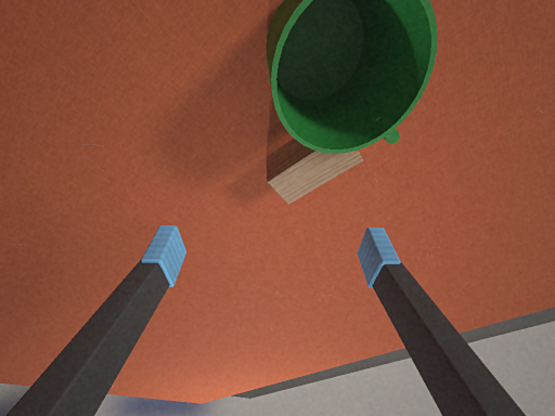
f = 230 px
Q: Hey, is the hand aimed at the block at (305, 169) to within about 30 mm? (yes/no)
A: No.
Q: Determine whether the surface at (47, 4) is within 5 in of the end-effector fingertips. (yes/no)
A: No.
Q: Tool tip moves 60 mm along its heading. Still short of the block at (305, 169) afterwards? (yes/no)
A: Yes.
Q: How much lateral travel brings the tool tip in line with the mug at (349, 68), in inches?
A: 3 in right.
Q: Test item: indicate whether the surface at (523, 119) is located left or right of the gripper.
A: Right.
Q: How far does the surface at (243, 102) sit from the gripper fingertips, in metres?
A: 0.18 m.
